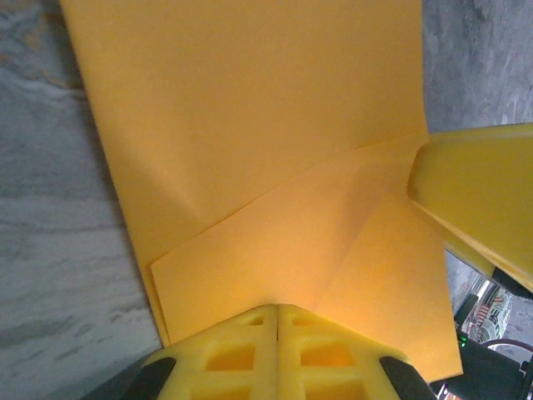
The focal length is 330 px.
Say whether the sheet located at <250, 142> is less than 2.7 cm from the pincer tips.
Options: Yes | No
No
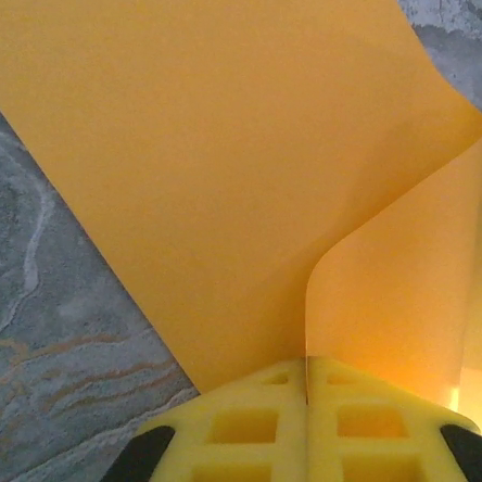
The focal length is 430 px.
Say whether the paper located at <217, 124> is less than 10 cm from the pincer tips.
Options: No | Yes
Yes
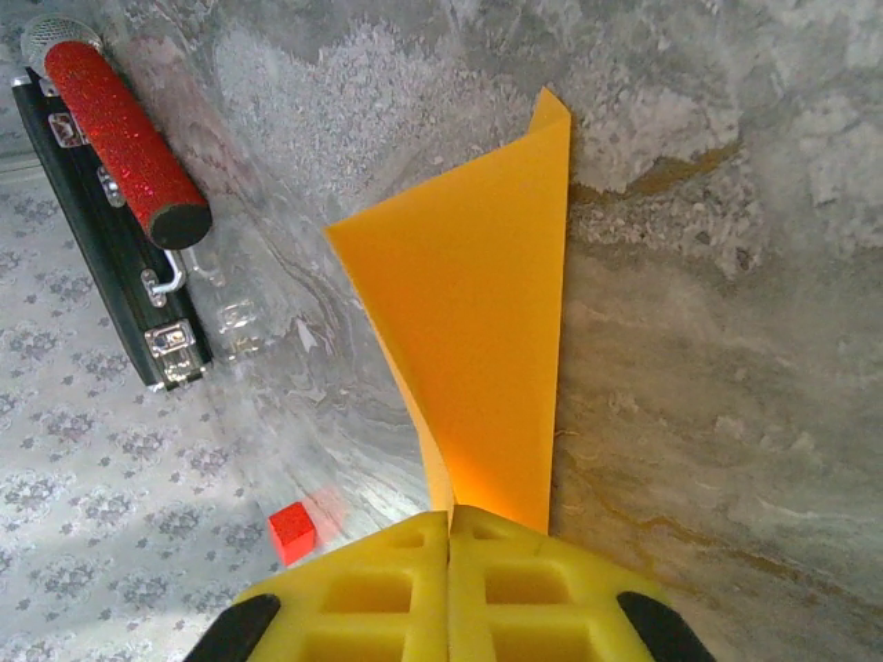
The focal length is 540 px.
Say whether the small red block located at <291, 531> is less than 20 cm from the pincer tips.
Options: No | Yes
No
